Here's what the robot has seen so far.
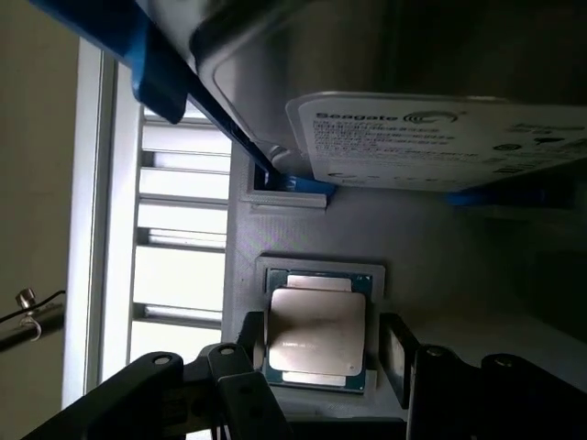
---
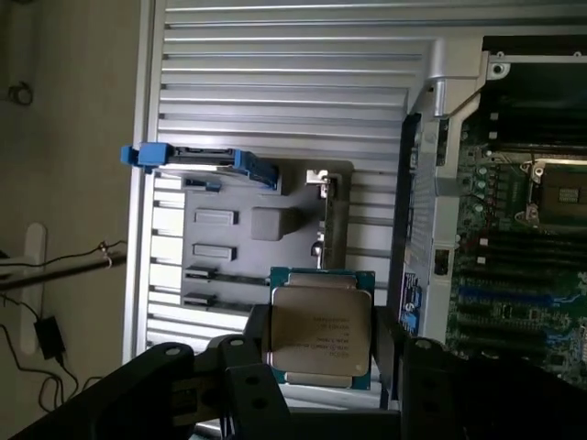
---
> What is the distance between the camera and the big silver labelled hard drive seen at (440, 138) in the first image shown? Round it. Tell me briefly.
I'd estimate 7 cm.
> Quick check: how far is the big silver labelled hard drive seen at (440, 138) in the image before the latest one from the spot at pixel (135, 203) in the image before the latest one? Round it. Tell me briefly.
~16 cm
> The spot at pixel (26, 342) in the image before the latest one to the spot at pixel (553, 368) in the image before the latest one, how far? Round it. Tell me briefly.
My estimate is 45 cm.
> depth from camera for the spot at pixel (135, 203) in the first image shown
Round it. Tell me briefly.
Somewhere near 19 cm.
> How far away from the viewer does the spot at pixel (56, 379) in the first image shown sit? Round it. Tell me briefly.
Looks like 109 cm.
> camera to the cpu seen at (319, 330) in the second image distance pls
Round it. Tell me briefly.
I'd estimate 14 cm.
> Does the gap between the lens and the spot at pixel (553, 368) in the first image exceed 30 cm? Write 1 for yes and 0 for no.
0
